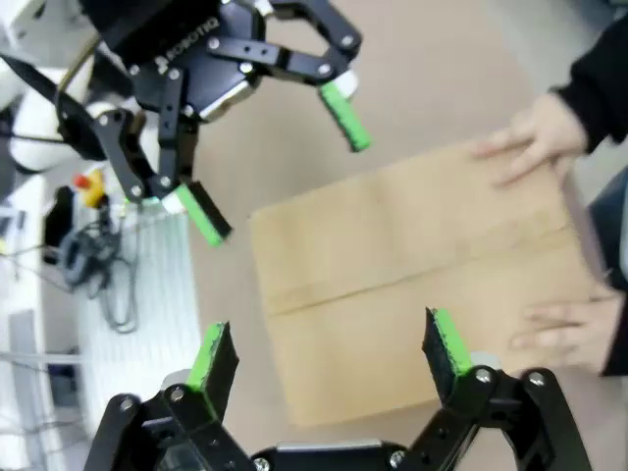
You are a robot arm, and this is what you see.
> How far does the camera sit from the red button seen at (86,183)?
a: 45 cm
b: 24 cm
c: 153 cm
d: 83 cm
d
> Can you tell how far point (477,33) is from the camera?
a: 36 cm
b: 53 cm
b
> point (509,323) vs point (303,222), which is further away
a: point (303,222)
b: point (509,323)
a
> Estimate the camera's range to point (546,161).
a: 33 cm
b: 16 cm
a
